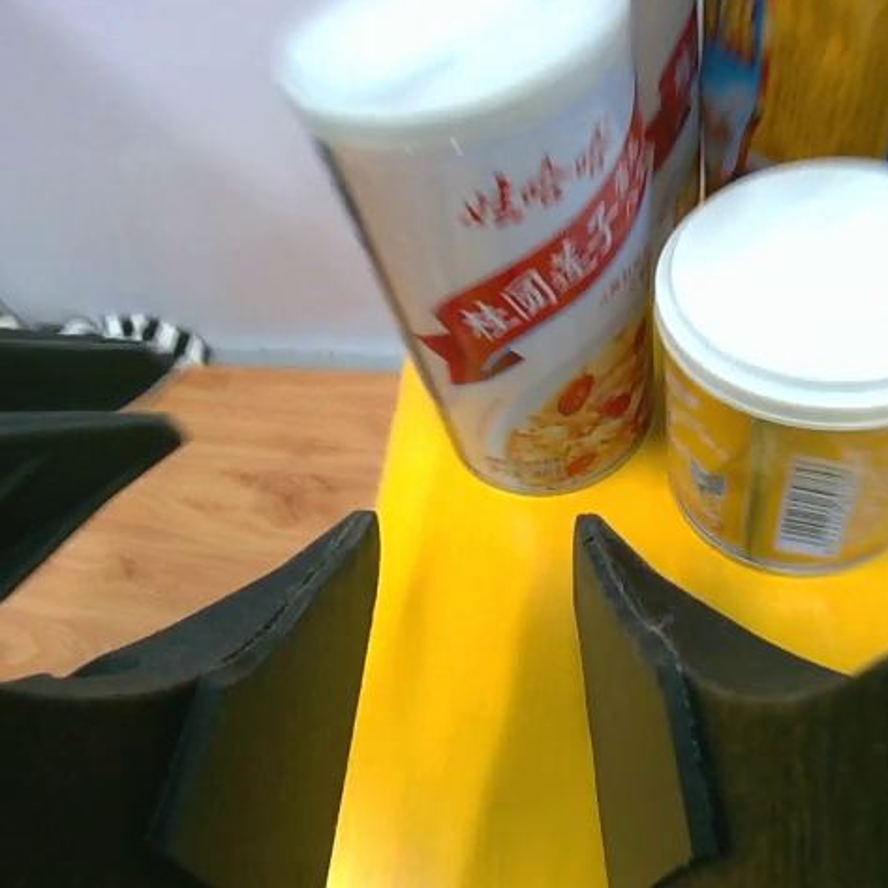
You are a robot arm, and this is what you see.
Would a small rightward shift of the gripper, as seen by the wrist camera, take it away from or toward the lid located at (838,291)?
Answer:
toward
Relative to the lid, which way, right or left in the camera view, is the gripper's sideways misalignment?
Answer:
left
